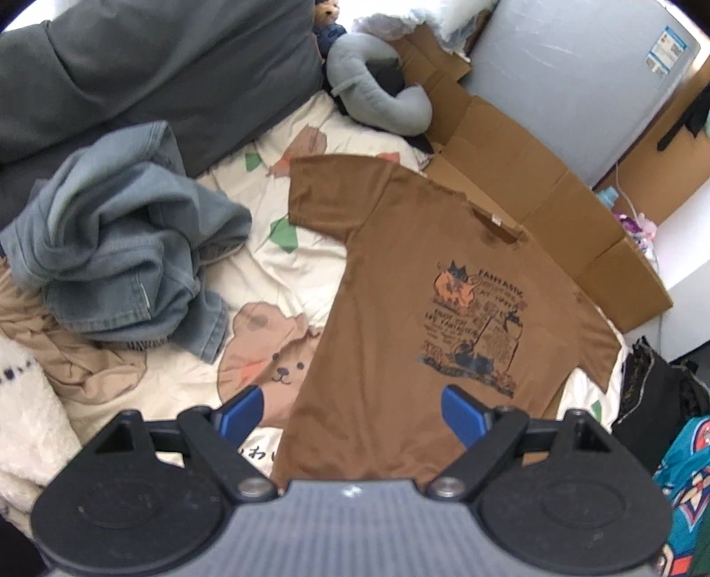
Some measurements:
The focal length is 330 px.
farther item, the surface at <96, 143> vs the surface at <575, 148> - The surface at <575, 148>
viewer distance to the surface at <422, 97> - 63 cm
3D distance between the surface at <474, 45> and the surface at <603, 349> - 78 cm
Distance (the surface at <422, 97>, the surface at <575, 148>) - 38 cm
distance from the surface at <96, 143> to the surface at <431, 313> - 54 cm
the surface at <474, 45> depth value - 56 cm
